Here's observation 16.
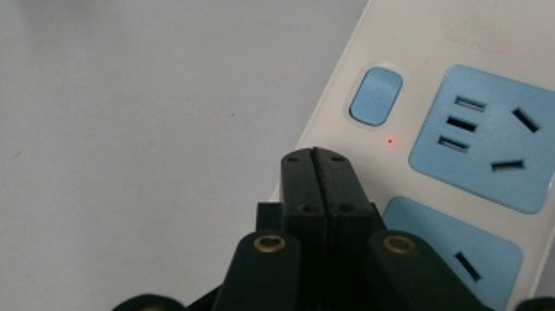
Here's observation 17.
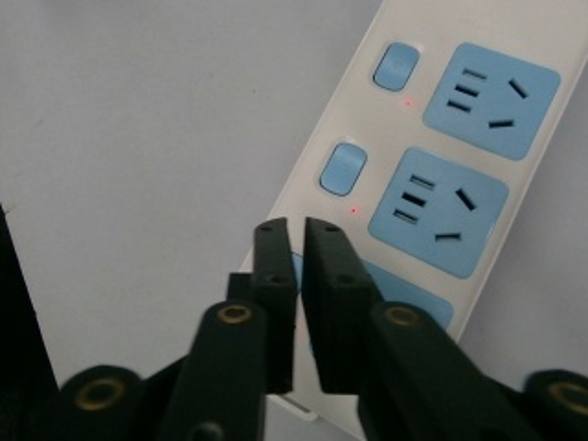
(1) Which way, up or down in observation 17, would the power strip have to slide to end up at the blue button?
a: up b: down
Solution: a
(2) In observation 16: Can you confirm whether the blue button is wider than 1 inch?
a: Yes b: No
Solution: b
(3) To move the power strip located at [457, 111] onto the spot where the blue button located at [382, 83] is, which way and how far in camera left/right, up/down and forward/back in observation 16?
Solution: left by 0.7 inches, then up by 0.4 inches, then forward by 0.3 inches
